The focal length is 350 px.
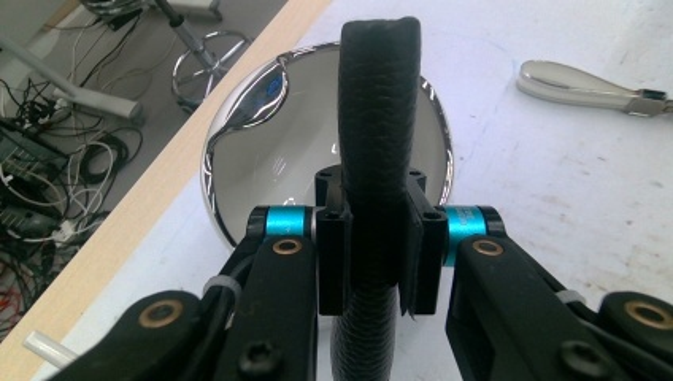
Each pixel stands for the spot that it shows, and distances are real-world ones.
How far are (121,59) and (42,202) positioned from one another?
28.58 inches

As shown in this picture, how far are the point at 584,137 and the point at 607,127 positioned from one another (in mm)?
16

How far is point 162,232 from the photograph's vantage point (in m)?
0.291

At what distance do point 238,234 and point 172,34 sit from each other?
1678 millimetres

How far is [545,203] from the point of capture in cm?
22.4

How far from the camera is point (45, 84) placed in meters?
1.506

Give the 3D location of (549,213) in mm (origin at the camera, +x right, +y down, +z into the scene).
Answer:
(137, 15, 220)

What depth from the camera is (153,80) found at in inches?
55.77

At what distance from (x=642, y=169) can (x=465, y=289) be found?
225mm

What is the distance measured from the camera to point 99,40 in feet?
5.411

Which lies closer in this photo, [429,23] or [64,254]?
[429,23]

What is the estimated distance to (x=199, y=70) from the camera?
4.186ft

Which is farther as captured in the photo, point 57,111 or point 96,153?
point 57,111

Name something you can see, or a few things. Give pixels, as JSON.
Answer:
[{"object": "round mirror", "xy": [262, 159]}]

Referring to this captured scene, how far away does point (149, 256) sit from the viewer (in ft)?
0.932

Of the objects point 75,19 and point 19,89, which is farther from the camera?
point 75,19

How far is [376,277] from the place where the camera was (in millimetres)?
96

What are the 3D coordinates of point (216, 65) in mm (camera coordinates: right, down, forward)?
(-401, -416, 1148)
